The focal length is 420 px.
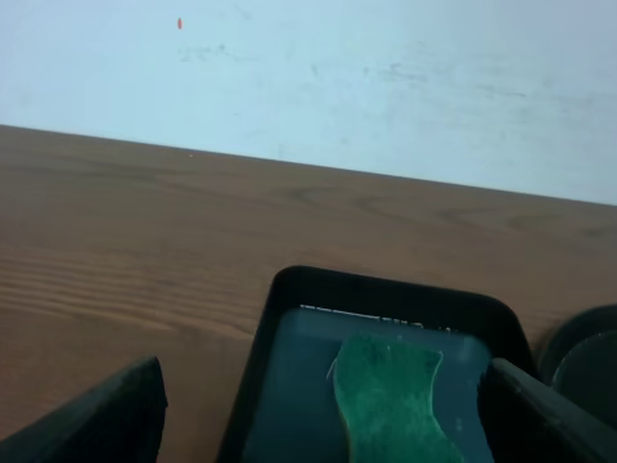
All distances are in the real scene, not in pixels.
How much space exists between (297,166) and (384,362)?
364mm

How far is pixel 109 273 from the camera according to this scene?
0.361m

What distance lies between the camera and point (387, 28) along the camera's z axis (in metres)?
0.489

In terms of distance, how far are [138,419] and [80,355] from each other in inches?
9.50

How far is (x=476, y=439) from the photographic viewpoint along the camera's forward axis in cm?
25.9

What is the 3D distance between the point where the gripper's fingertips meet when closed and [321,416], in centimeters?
18.8

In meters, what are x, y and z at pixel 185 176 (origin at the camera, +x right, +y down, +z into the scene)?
(-0.152, -0.068, 0.525)

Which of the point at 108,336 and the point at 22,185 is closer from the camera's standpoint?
the point at 108,336

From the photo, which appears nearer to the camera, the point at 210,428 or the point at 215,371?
the point at 210,428

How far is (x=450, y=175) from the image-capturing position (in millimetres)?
587

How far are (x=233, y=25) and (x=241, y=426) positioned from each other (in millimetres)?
436

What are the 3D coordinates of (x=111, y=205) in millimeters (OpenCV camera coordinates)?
(-210, -28, 452)

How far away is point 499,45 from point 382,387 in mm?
443

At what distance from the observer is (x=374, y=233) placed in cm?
46.1

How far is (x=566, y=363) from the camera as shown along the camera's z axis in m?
0.310

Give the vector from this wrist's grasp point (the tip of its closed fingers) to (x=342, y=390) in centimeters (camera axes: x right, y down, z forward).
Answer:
(1.9, 6.4, 16.2)

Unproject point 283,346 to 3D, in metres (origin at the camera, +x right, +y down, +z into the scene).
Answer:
(-0.018, 0.085, 0.308)

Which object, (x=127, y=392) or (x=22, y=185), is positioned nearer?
(x=127, y=392)

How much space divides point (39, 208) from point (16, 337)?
0.593 ft

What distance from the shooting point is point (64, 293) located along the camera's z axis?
0.335 metres

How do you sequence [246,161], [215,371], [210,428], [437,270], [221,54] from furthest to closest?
[246,161], [221,54], [437,270], [215,371], [210,428]

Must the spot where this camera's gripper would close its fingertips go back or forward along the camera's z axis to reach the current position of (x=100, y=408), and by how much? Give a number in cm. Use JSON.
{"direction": "back", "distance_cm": 2.4}

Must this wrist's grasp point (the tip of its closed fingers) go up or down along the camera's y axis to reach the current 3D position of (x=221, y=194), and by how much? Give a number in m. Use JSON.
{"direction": "up", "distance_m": 0.077}

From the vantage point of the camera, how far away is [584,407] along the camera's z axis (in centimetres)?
28.1

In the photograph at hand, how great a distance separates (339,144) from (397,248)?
19.3 cm

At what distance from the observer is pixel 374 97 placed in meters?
0.531

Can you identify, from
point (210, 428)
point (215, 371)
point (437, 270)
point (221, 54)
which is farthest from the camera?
point (221, 54)
